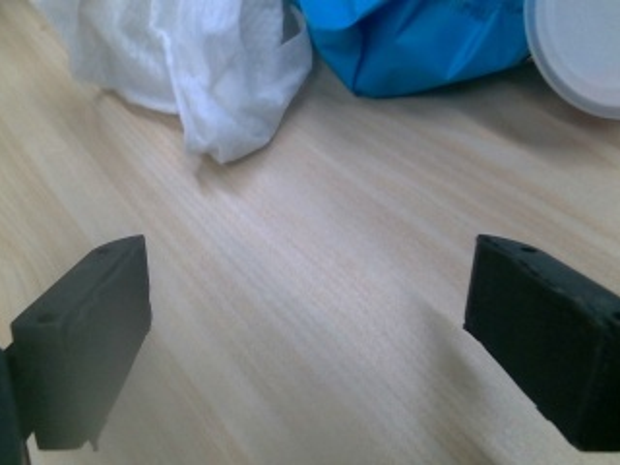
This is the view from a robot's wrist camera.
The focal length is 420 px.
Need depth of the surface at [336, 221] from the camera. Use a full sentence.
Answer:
Along the camera's viewing axis, the surface at [336, 221] is 14.0 cm out.
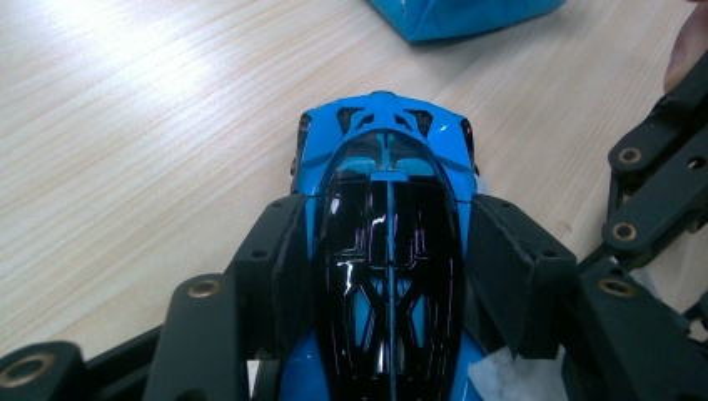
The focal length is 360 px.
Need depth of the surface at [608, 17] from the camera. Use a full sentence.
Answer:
Along the camera's viewing axis, the surface at [608, 17] is 22.8 cm out.
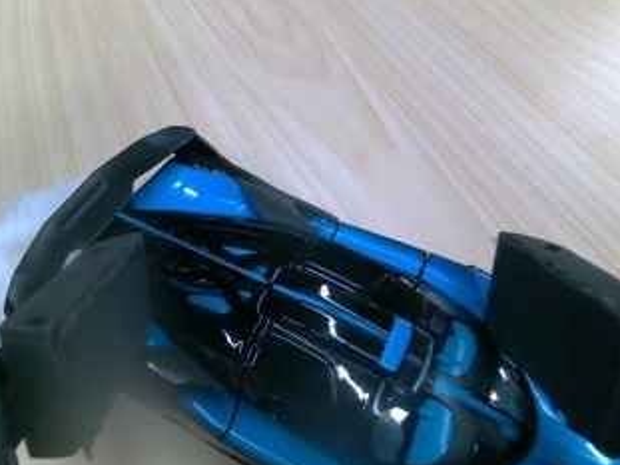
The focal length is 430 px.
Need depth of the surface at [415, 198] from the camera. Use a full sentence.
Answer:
Along the camera's viewing axis, the surface at [415, 198] is 15.3 cm out.
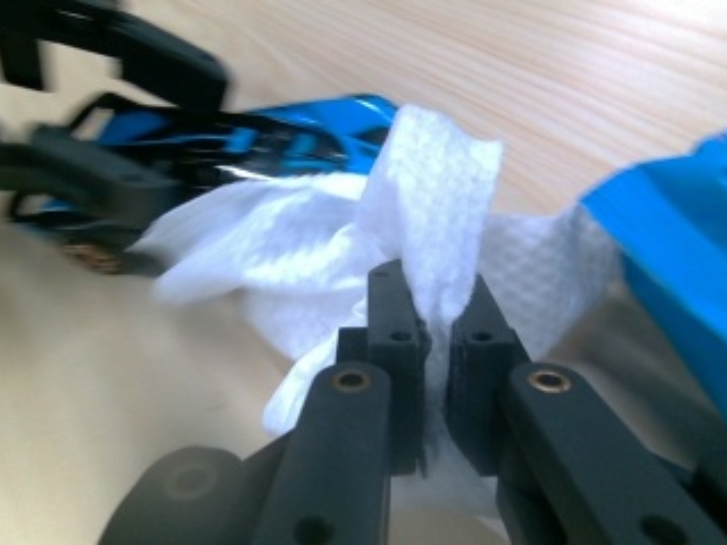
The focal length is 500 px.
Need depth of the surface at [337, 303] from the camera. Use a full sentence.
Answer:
Along the camera's viewing axis, the surface at [337, 303] is 11.0 cm out.
